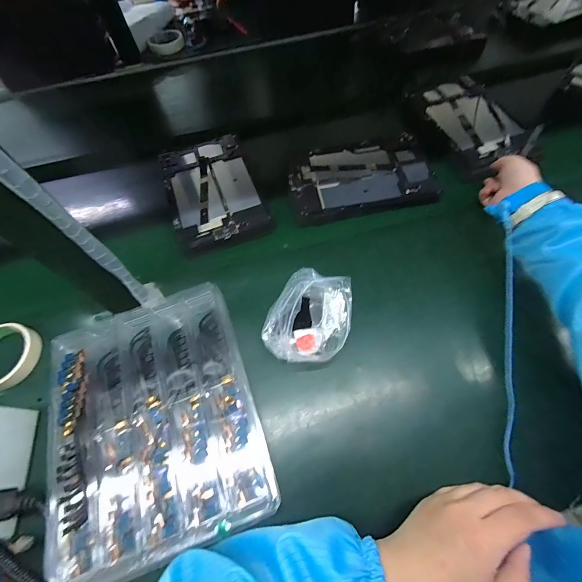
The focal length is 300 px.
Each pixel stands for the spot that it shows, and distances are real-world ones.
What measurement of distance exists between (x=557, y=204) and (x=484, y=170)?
172 mm

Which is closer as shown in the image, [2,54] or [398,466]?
[398,466]

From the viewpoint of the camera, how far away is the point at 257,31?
922 mm

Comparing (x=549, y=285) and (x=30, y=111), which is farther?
(x=30, y=111)

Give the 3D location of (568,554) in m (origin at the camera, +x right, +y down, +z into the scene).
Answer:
(0.220, 0.209, 0.237)

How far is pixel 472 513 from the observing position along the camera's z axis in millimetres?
232

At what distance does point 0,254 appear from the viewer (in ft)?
3.963

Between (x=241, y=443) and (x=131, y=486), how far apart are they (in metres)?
0.119

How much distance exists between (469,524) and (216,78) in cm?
115.2

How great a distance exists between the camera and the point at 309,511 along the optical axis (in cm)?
30.7

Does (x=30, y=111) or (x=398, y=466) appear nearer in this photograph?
(x=398, y=466)

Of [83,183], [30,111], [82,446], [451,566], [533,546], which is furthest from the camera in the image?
[83,183]

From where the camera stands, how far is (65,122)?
2.716 ft

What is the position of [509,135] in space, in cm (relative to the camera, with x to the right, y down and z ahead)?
(37.3, -26.6, 50.9)

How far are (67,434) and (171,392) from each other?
0.121 m

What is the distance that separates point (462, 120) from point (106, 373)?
717mm

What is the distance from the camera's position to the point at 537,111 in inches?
25.44

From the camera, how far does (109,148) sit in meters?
0.909

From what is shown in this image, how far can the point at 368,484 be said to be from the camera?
316 millimetres

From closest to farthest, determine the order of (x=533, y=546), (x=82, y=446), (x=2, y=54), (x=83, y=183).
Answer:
(x=533, y=546) → (x=82, y=446) → (x=2, y=54) → (x=83, y=183)

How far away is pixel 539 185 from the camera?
0.373 meters

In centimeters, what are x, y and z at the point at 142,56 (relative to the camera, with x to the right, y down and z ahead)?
(-38.4, -60.6, 77.3)

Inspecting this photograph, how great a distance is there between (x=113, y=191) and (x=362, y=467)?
3.478ft
